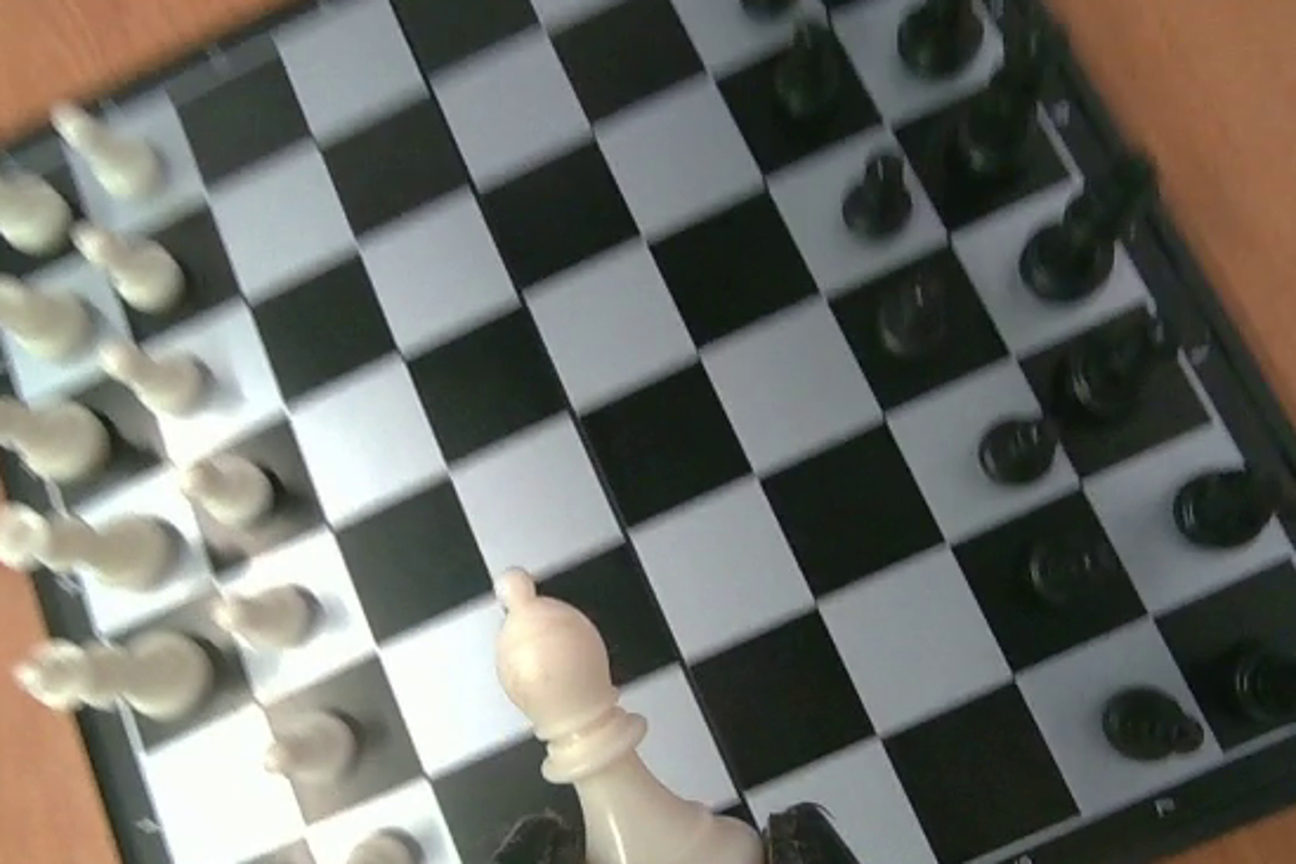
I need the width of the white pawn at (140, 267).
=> Close to 1.4 centimeters.
